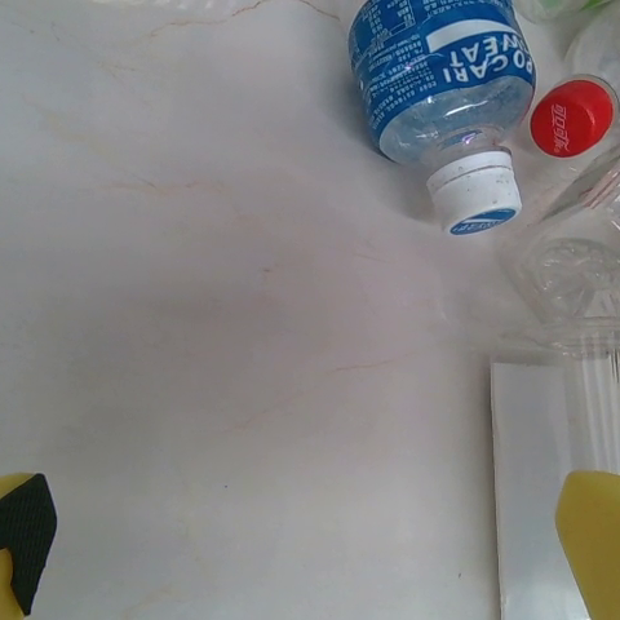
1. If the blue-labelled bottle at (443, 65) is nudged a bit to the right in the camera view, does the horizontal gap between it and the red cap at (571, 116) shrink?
Yes
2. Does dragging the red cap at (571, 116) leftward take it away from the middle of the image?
No
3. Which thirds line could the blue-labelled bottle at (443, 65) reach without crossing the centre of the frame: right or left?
Right
